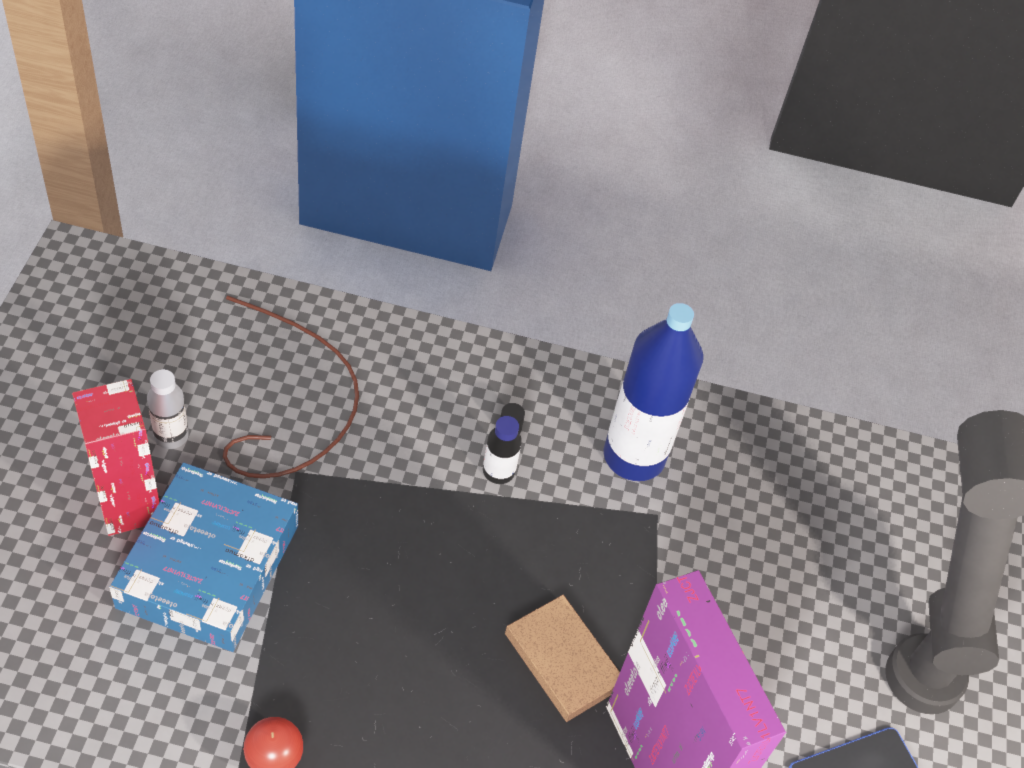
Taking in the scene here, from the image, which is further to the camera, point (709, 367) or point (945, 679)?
point (709, 367)

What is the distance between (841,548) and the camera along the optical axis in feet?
6.106

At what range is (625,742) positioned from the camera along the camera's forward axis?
1658 mm

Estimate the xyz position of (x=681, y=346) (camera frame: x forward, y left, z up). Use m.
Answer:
(1.682, -0.205, 0.045)

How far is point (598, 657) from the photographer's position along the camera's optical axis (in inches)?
67.07

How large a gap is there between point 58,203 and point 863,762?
179.8 cm

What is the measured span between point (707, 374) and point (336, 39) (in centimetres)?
107.9

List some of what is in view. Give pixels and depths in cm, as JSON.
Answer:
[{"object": "bottle", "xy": [167, 410], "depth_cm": 176.8}]

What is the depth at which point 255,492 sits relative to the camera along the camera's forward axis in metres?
1.747

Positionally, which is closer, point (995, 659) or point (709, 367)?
point (995, 659)

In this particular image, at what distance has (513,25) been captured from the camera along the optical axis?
8.617 feet

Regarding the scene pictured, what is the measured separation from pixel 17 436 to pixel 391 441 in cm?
48.9

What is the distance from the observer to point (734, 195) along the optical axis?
11.250ft

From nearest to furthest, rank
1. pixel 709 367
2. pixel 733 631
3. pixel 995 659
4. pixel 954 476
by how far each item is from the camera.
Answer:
1. pixel 995 659
2. pixel 733 631
3. pixel 954 476
4. pixel 709 367

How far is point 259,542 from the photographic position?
1.707 metres

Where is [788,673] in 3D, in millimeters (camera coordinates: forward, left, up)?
(1745, -347, -363)

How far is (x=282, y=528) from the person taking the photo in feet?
5.648

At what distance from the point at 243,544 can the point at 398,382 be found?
35.4cm
